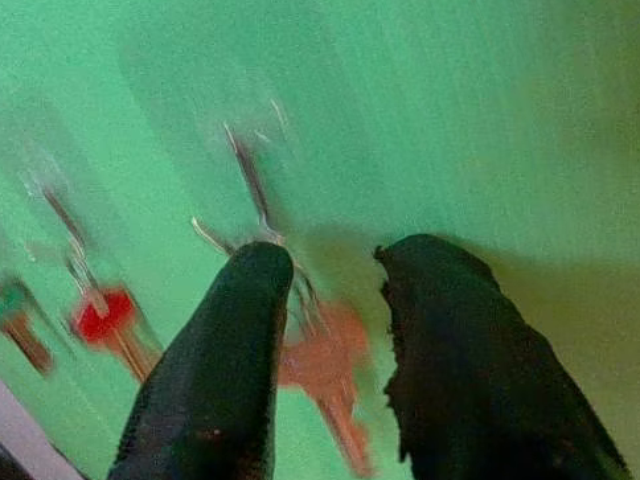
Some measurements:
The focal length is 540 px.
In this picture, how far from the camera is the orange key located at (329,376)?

12.7 centimetres

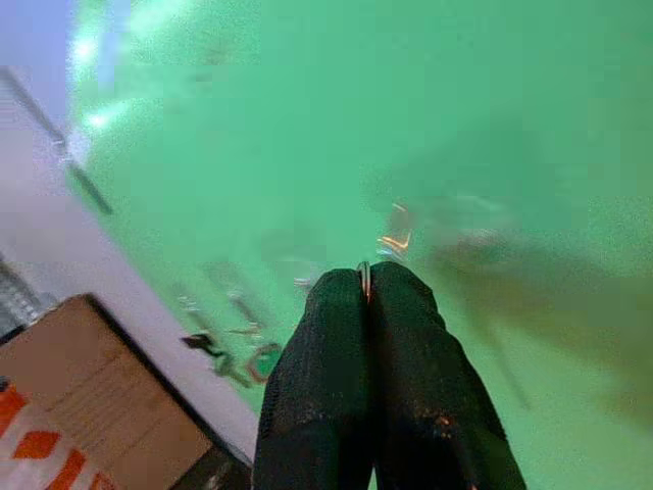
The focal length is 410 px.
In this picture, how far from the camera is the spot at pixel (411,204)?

11.3 centimetres

